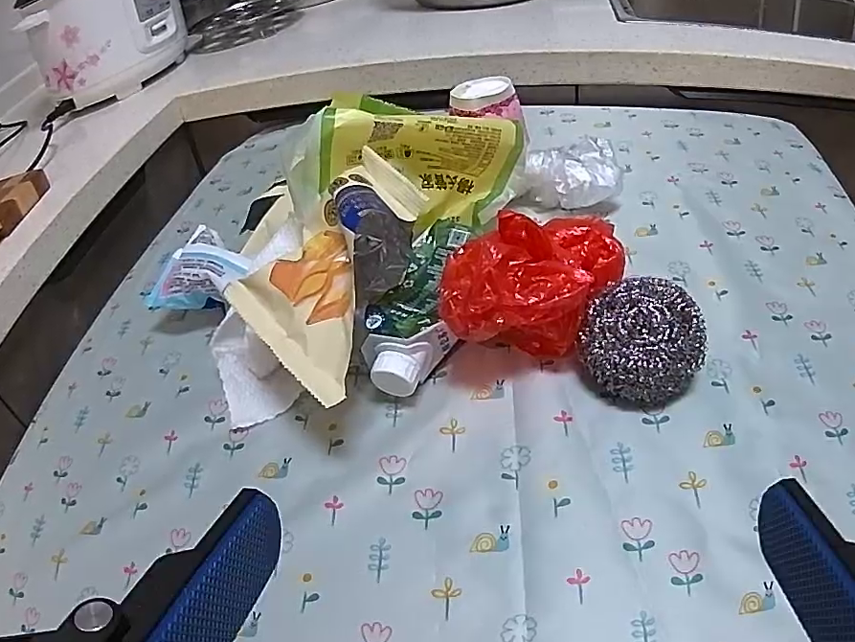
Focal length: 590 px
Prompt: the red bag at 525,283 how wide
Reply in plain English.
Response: It measures about 8.5 centimetres.

